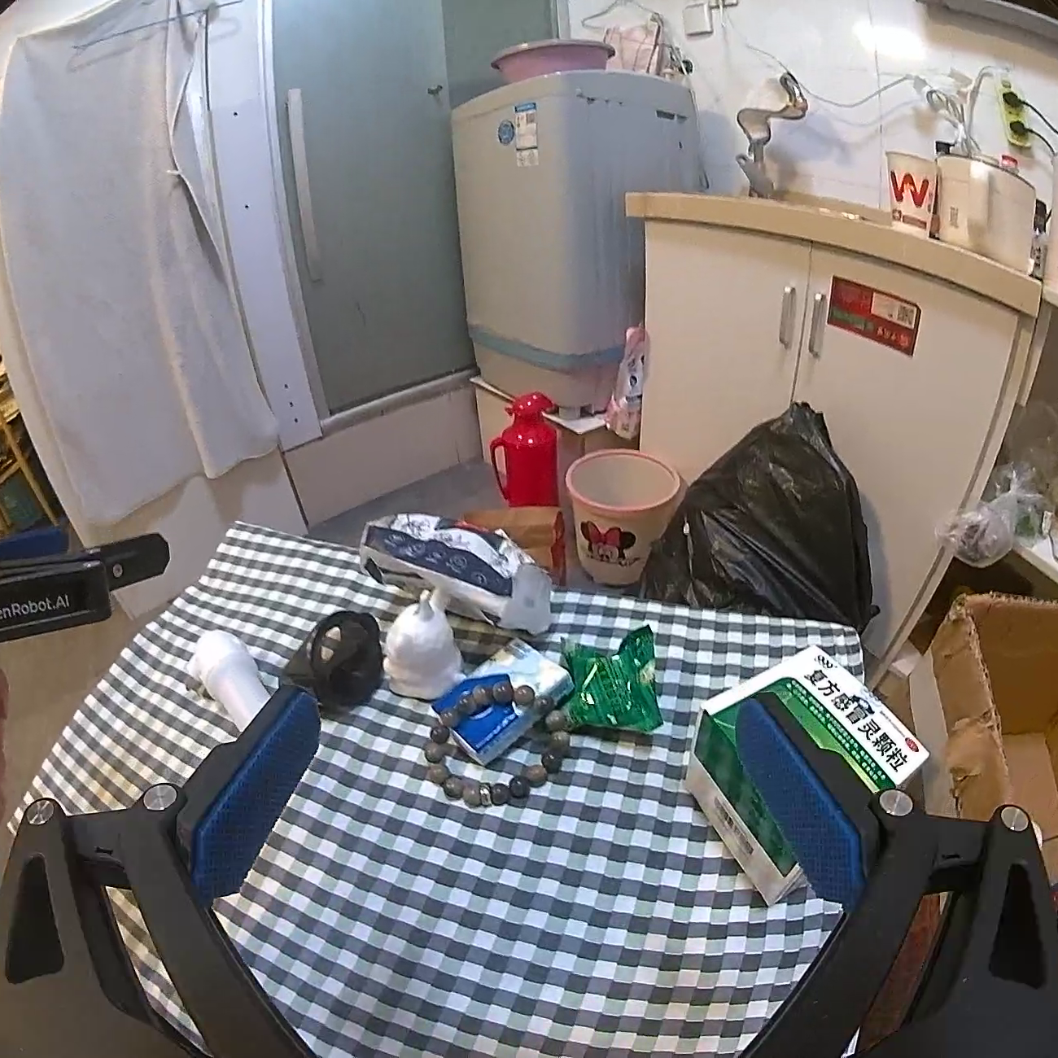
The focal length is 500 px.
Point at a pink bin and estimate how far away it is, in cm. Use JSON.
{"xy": [620, 522], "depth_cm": 96.4}
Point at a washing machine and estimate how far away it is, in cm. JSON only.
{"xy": [571, 212], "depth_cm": 81.9}
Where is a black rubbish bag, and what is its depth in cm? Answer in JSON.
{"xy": [767, 522], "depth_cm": 71.6}
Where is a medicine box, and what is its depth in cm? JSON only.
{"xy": [848, 717], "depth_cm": 18.5}
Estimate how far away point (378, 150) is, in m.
0.919
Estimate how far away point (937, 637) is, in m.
0.214
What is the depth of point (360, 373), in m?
1.249
